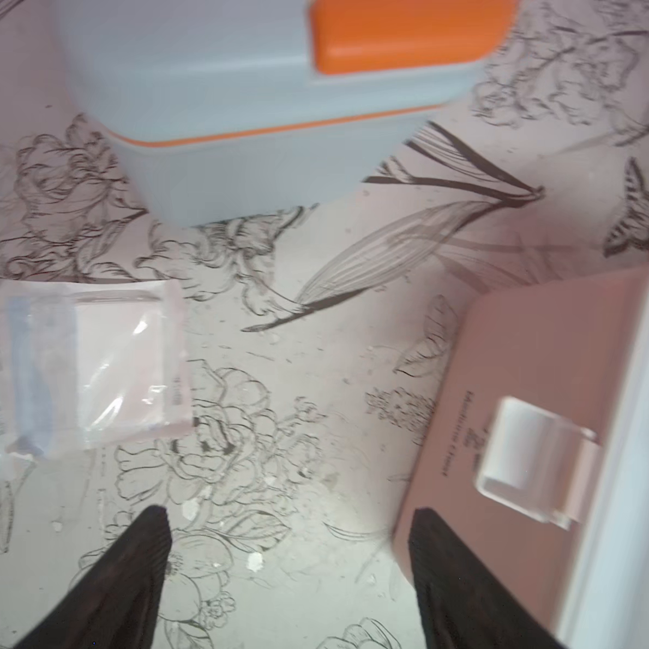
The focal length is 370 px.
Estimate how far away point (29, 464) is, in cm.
22.5
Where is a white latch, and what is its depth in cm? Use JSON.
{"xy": [540, 460], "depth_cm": 17.5}
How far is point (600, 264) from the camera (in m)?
0.318
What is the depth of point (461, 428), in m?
0.246
